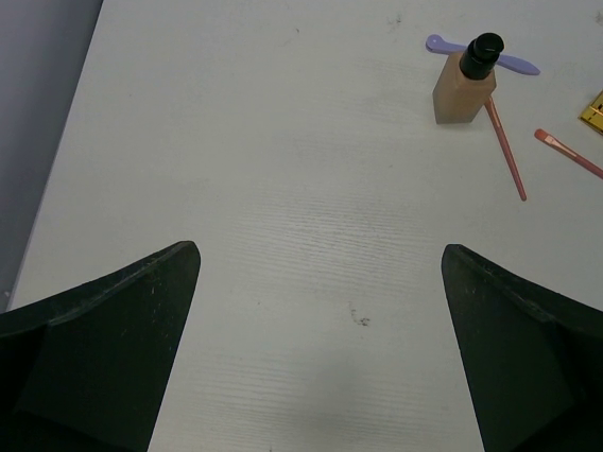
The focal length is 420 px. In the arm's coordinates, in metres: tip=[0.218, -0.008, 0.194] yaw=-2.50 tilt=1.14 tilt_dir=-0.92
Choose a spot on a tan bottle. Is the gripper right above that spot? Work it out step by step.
Tan bottle: at (465, 85)
Where the gripper would land: (330, 284)
Offset right in the picture ≈ 0.098 m
Offset up in the picture ≈ 0.138 m
Picture right, in the arm's axes = (cos(yaw), sin(yaw)) = (cos(-2.50), sin(-2.50)) = (-0.801, -0.598)
Picture up, in the arm's axes = (-sin(yaw), cos(yaw)) = (0.598, -0.801)
Move = offset right × picture right + offset up × picture up = 0.098 × (-0.801, -0.598) + 0.138 × (0.598, -0.801) = (0.004, -0.169) m
Goal = tip + move = (0.218, -0.008) + (0.004, -0.169) = (0.222, -0.177) m
Length of the move = √(0.004² + (-0.169)²) = 0.169 m
Lined up (within 0.02 m)? 0.169 ≥ 0.02, so no
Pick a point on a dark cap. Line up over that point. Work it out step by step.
Dark cap: at (478, 62)
Where the gripper would land: (330, 284)
Offset right in the picture ≈ 0.100 m
Offset up in the picture ≈ 0.142 m
Picture right, in the arm's axes = (cos(yaw), sin(yaw)) = (cos(-2.50), sin(-2.50)) = (-0.801, -0.598)
Picture up, in the arm's axes = (-sin(yaw), cos(yaw)) = (0.598, -0.801)
Move = offset right × picture right + offset up × picture up = 0.100 × (-0.801, -0.598) + 0.142 × (0.598, -0.801) = (0.005, -0.174) m
Goal = tip + move = (0.218, -0.008) + (0.005, -0.174) = (0.223, -0.182) m
Length of the move = √(0.005² + (-0.174)²) = 0.174 m
Lined up before moving (within 0.02 m)? 0.174 ≥ 0.02, so no
